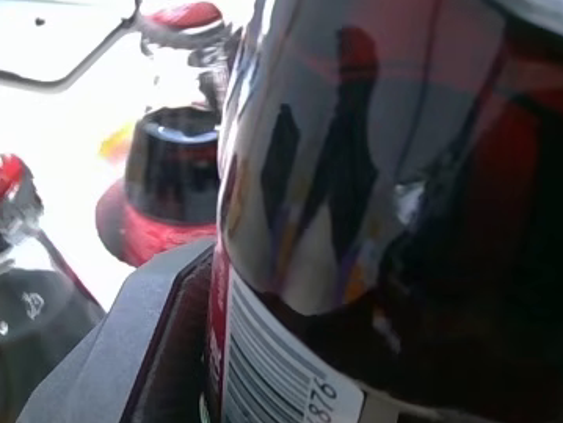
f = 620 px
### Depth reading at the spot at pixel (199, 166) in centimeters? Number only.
20.9

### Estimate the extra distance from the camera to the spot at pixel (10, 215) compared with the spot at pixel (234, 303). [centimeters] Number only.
7.8

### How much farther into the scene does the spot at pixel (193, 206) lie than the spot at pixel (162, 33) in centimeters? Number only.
2.8

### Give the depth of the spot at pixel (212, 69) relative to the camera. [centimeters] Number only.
20.0

